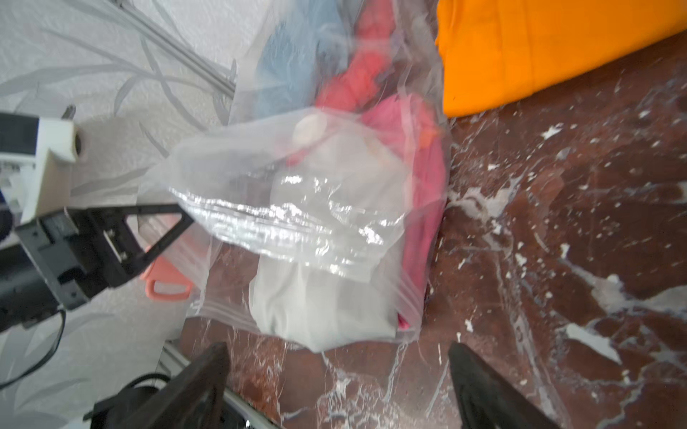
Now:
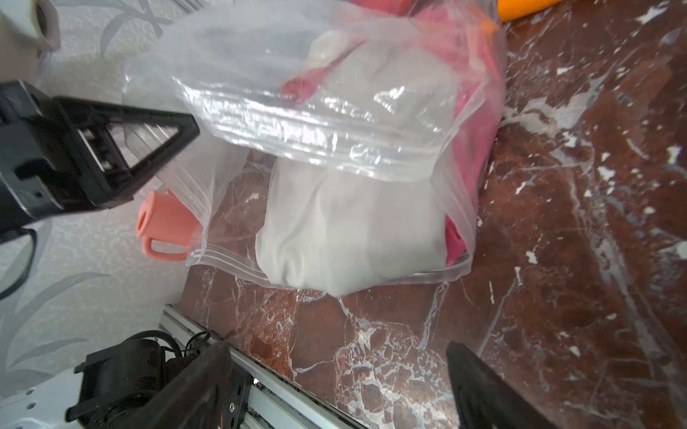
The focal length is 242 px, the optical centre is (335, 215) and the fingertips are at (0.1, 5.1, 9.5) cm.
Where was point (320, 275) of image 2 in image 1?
[301, 333]
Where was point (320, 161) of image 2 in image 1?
[292, 258]
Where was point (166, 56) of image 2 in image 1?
[177, 174]
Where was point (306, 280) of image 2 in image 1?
[290, 335]
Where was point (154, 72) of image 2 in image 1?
[163, 181]
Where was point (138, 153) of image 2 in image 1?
[149, 238]
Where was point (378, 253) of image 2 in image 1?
[344, 320]
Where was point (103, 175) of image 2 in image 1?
[121, 265]
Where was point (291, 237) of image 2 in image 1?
[277, 295]
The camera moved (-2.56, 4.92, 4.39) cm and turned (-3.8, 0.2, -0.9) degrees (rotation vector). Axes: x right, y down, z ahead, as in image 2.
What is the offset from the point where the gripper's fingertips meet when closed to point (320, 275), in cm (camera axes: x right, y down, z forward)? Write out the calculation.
Same point in image 1: (301, 333)
Lens distortion: small, but non-square pixels can throw off triangulation
Estimated depth ≈ 22.6 cm
Right of the camera ≈ -1.4 cm
Down from the camera ≈ 5.2 cm
From the fingertips = (right, down, depth) - fingertips = (-1.4, 5.2, 22.6) - (0.1, 5.1, 9.5) = (-1.5, 0.1, 13.1) cm
Would the fingertips close on that exact spot? no
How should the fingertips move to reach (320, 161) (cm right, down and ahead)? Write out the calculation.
Same point in image 1: (292, 258)
Lens distortion: small, but non-square pixels can throw off triangulation
Estimated depth ≈ 14.9 cm
Right of the camera ≈ -0.9 cm
Down from the camera ≈ -3.1 cm
From the fingertips = (right, down, depth) - fingertips = (-0.9, -3.1, 14.9) - (0.1, 5.1, 9.5) = (-1.0, -8.2, 5.4) cm
Would the fingertips close on that exact spot? no
